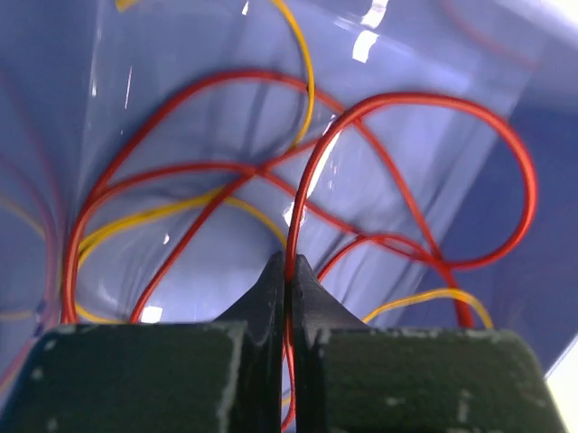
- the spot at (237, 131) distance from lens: 12.4 cm.
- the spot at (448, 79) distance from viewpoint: 13.7 cm.
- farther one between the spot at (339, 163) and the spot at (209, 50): The spot at (339, 163).
